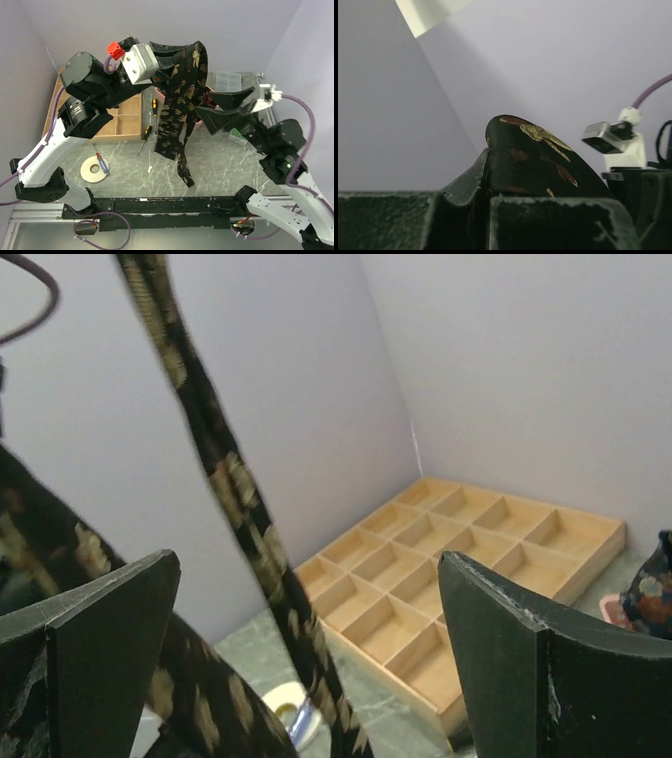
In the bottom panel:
What's the camera depth reading for the wooden tray at <420, 588>? (in cm) Roughly is fine. Don't use digits.
eighty-two centimetres
Using depth, how far is the wooden tray at <420, 588> from pixel <407, 324>? (in cm) Roughly is fine. Don't use digits.
fifty-two centimetres
Need depth of pixel <230, 613> from the camera. (in cm) Roughly is fine. Don't use digits.
ninety-two centimetres
Depth to pixel <549, 663>, please. (in cm) Roughly is fine. Don't use digits.
eight centimetres
depth of pixel <407, 324>
(in cm) Roughly is fine. Don't use digits.
ninety-one centimetres
Tell me the distance from the camera to pixel <220, 402>. (in cm) Roughly is fine. Don't use digits.
eighty-two centimetres
